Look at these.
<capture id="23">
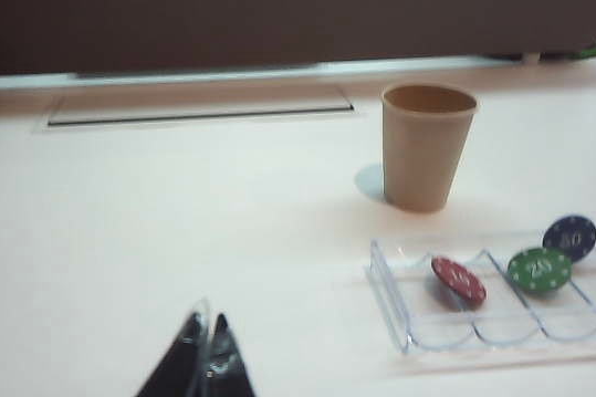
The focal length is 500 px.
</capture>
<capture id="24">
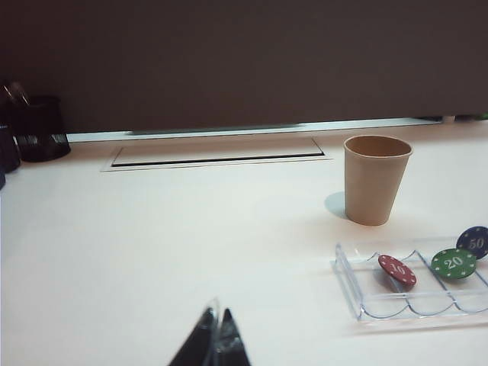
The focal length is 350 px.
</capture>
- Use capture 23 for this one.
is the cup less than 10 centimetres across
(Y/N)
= Y
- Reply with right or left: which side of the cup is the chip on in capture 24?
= right
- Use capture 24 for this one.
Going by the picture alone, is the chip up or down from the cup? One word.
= down
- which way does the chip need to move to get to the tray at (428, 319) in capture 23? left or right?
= left
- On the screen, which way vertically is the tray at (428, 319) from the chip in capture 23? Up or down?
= down
